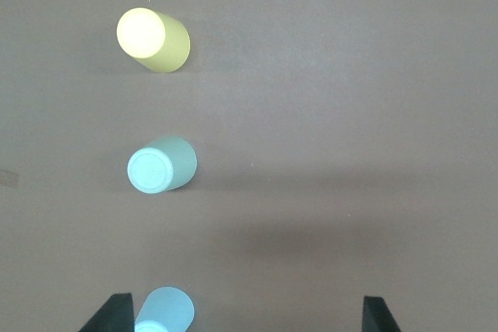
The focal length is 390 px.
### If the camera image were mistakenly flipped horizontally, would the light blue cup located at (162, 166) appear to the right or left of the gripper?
right

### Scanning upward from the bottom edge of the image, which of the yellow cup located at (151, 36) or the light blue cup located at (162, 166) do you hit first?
the light blue cup

